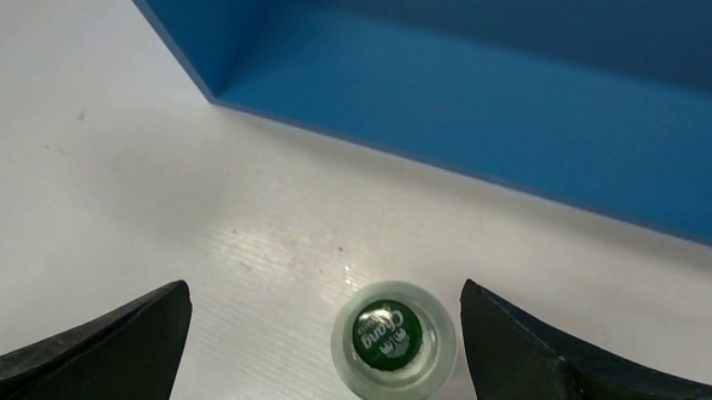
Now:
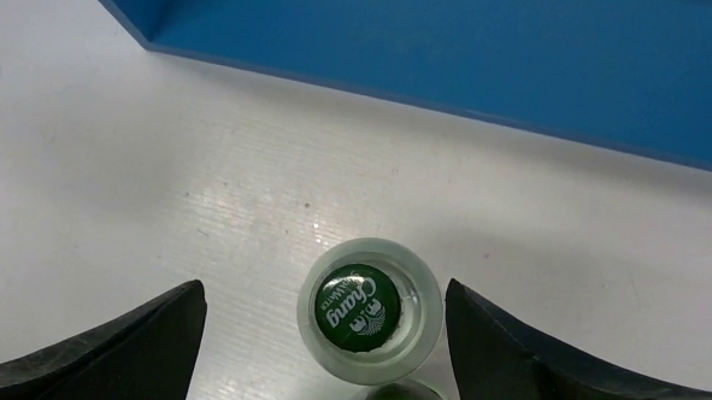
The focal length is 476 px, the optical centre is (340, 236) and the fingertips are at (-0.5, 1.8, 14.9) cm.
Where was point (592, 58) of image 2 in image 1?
[600, 137]
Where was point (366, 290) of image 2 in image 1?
[395, 321]
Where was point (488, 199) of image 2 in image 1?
[504, 256]
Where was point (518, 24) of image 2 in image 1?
[535, 104]
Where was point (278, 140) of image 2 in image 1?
[320, 190]
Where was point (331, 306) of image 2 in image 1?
[366, 331]
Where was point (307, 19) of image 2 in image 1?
[354, 88]
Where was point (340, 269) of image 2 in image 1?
[374, 302]
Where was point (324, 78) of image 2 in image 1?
[365, 140]
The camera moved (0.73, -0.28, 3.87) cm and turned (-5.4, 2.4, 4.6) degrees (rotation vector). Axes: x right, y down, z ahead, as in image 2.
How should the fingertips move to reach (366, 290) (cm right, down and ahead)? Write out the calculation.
Match in image 1: (395, 321)
Lens distortion: small
Corrected for the turn = (395, 321) rotated by (5.4, -2.4, -4.6) degrees = (379, 271)
Disparity in y = 271 - 290 = -19 px
Pixels from centre = 271 - 236 = 35 px
Depth = (focal length · move down - pixels from centre · move ahead) / disparity = (476 · (-0.28) - 35 · 3.87) / (-19) = (-133.28 - 135.45) / (-19) = -268.73 / (-19) = 14.1 cm
Right of the camera = (x - centre x) · depth / focal length = (366 - 340) · 14.1 / 476 = 0.8 cm
Down from the camera = (y - centre y) · depth / focal length = (290 - 236) · 14.1 / 476 = 1.6 cm
From the fingertips = (right, down, depth) - fingertips = (0.8, 1.6, 14.1) - (-0.5, 1.8, 14.9) = (1.3, -0.2, -0.8) cm
Is that point where the fingertips would close? yes
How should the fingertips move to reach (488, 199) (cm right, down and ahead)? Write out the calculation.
Match in image 1: (504, 256)
Lens distortion: small
Corrected for the turn = (504, 256) rotated by (5.4, -2.4, -4.6) degrees = (482, 199)
Disparity in x = 482 - 488 = -6 px, too small to triangulate
Depth ≈ 30.9 cm
Right of the camera = (x - centre x) · depth / focal length = (488 - 340) · 30.9 / 476 = 9.6 cm
Down from the camera = (y - centre y) · depth / focal length = (199 - 236) · 30.9 / 476 = -2.4 cm
From the fingertips = (right, down, depth) - fingertips = (9.6, -2.4, 30.9) - (-0.5, 1.8, 14.9) = (10.1, -4.2, 16.0) cm
Is that point where the fingertips would close? no
